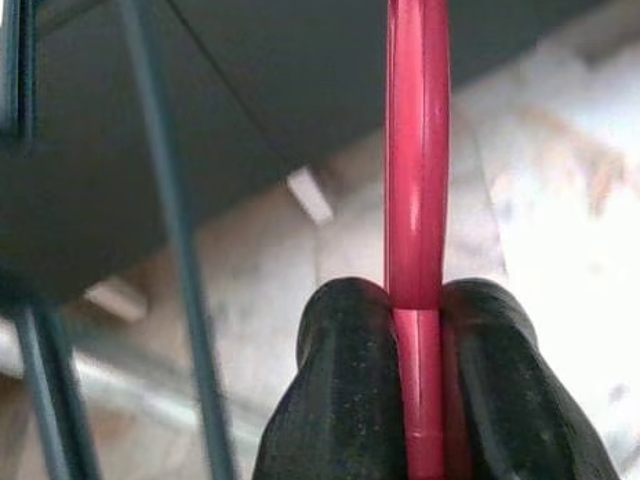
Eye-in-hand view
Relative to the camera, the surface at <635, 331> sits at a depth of seventy centimetres.
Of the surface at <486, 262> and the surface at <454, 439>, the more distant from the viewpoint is the surface at <486, 262>.
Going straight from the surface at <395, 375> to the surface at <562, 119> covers ninety-six centimetres.
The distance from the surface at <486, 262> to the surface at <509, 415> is eighty-one centimetres.
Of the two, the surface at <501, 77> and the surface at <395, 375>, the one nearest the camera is the surface at <395, 375>.
